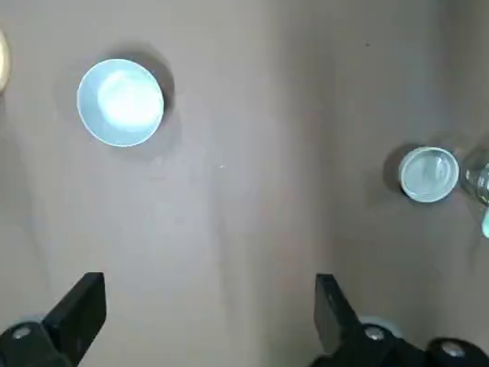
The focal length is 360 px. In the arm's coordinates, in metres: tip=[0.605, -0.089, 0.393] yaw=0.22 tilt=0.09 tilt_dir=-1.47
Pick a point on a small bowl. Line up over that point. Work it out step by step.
Small bowl: at (120, 100)
Spot straight below the gripper: (233, 139)
Error right in the picture ≈ -0.166 m
Error up in the picture ≈ 0.061 m
Picture right, in the arm's axes = (cos(yaw), sin(yaw)) = (cos(0.22), sin(0.22)) = (0.976, 0.218)
Picture up, in the arm's axes = (-sin(yaw), cos(yaw)) = (-0.218, 0.976)
Move = error right · picture right + error up · picture up = -0.166 · (0.976, 0.218) + 0.061 · (-0.218, 0.976) = (-0.175, 0.023) m
New position = tip + move = (0.605, -0.089) + (-0.175, 0.023) = (0.430, -0.066) m
Distance to move = √((-0.175)² + 0.023²) = 0.177 m
Lined up already (within 0.02 m)? 0.177 ≥ 0.02, so no
